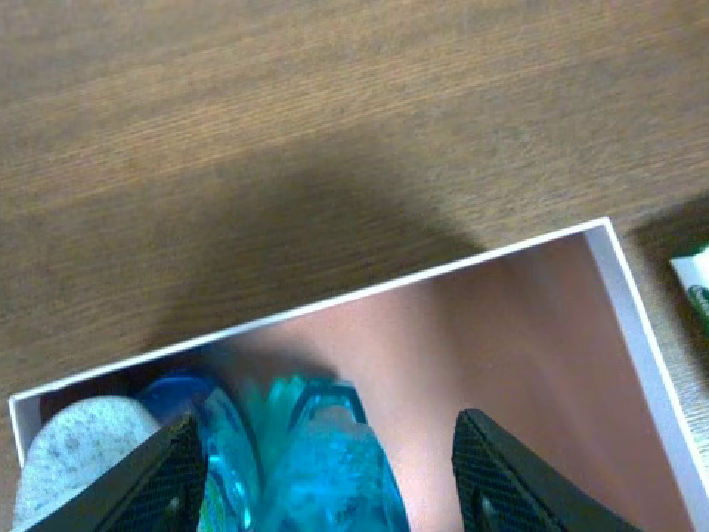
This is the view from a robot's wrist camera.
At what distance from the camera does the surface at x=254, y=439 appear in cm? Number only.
22.3
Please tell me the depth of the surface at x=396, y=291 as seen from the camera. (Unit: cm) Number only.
24.0
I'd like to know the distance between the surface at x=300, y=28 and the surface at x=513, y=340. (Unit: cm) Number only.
19.6
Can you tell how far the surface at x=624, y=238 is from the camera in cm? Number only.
25.4
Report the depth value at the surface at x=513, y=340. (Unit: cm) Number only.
24.2
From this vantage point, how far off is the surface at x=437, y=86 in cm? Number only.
25.7
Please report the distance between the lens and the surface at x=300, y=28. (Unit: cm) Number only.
25.3
